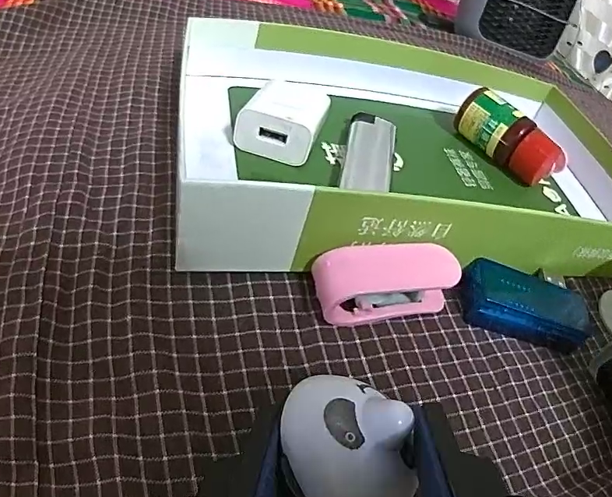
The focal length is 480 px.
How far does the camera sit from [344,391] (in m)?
0.111

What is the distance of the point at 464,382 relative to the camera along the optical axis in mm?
147

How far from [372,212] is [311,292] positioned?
0.112ft

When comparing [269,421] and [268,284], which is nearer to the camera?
[269,421]

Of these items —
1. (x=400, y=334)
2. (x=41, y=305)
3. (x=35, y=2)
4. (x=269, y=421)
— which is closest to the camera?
(x=269, y=421)

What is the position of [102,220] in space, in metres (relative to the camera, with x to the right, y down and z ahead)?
(-0.073, -0.011, 0.161)

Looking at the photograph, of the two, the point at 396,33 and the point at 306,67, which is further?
the point at 396,33

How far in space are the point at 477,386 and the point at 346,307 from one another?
0.052 metres

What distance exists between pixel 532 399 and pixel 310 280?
89 mm

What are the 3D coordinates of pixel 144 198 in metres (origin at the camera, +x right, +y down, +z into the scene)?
(-0.060, -0.019, 0.172)

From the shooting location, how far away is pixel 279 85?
0.695 ft

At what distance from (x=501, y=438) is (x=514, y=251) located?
0.240 feet

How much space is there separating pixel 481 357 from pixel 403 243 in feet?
0.160

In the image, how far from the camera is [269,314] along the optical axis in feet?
0.488

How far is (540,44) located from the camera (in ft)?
1.340

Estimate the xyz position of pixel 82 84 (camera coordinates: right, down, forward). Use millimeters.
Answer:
(-116, -86, 218)

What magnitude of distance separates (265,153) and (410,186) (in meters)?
0.067

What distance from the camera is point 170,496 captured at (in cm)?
10.3

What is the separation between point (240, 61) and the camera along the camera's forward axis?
244mm

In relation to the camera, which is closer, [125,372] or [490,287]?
[125,372]

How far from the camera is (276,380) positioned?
5.27 inches

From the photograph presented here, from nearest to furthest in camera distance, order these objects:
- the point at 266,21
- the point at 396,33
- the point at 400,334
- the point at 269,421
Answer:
the point at 269,421 → the point at 400,334 → the point at 266,21 → the point at 396,33

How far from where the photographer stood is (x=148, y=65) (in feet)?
0.802
